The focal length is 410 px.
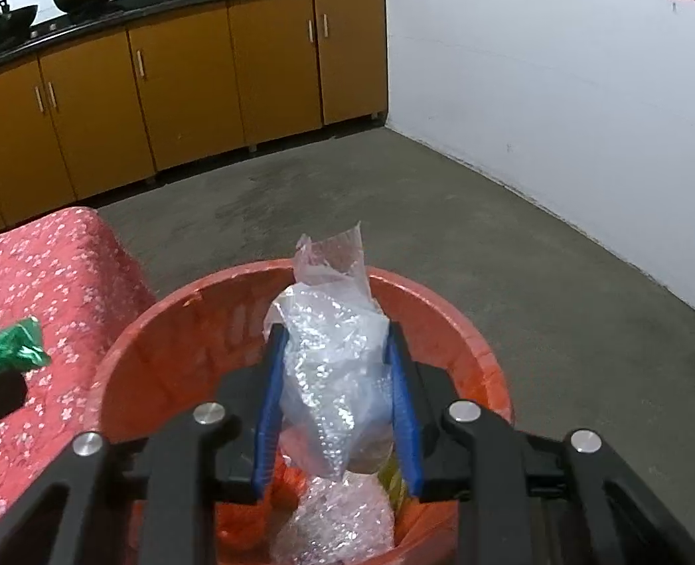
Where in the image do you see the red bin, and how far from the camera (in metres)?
(179, 333), 0.317 metres

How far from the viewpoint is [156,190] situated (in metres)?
1.57

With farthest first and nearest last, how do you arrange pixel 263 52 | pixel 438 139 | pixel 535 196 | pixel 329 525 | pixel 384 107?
1. pixel 384 107
2. pixel 438 139
3. pixel 263 52
4. pixel 535 196
5. pixel 329 525

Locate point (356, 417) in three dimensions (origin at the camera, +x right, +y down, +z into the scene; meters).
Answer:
(0.002, 0.034, 0.099)

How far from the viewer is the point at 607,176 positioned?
40.61 inches

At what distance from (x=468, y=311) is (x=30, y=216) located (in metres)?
1.72

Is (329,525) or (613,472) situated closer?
(613,472)

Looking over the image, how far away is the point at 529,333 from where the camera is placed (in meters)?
0.91

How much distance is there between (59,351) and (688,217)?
131.3cm

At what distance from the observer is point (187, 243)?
4.165 feet

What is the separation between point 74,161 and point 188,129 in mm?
509

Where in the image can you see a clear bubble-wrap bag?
(334, 348)

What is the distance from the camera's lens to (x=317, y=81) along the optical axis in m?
1.67

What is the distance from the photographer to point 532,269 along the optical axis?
1.08 m

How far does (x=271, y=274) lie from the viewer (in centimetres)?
34.8

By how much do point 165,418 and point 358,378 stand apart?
260 mm

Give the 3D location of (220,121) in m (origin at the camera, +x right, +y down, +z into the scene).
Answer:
(-0.538, -0.671, 1.562)

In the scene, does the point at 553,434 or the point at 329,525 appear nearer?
the point at 329,525

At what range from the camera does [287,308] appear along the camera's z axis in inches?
4.72
